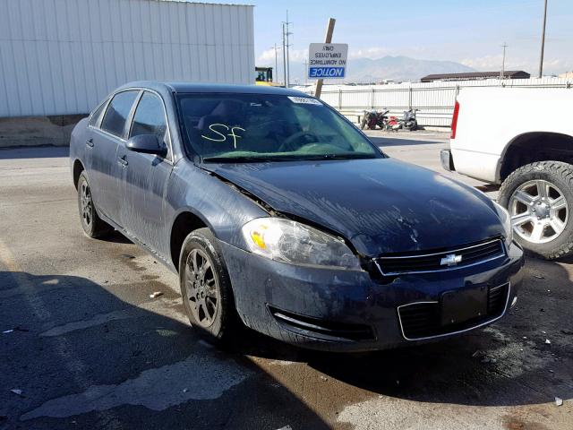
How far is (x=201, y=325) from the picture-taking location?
139 inches

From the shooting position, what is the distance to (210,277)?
341cm

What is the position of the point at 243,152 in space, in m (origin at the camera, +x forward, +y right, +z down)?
(3.93, -0.31, -0.44)

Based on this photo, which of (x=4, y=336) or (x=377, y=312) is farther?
(x=4, y=336)

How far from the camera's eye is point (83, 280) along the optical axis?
15.6ft

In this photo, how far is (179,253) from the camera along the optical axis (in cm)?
388

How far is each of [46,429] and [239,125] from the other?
2422 mm

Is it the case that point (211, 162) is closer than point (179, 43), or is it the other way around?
point (211, 162)

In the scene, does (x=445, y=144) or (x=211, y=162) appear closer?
(x=211, y=162)

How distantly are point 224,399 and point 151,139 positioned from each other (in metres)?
1.93

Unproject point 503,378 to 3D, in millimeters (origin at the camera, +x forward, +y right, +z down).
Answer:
(3201, 1260, 948)

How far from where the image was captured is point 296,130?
4.35m

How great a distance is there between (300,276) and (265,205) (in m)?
0.50

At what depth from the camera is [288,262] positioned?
2857 millimetres

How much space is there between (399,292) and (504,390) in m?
0.94

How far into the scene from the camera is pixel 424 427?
271cm

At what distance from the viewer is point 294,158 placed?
157 inches

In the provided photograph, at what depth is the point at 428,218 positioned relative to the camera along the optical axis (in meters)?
3.05

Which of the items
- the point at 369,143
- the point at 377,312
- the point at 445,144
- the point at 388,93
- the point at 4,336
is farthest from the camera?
the point at 388,93

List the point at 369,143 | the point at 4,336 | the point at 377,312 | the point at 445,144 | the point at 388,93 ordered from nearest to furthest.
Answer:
the point at 377,312, the point at 4,336, the point at 369,143, the point at 445,144, the point at 388,93

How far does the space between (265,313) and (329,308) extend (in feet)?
1.29

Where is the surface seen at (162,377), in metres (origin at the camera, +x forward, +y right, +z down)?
(3.14, -0.71, 0.93)

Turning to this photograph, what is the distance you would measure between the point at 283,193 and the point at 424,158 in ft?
40.4
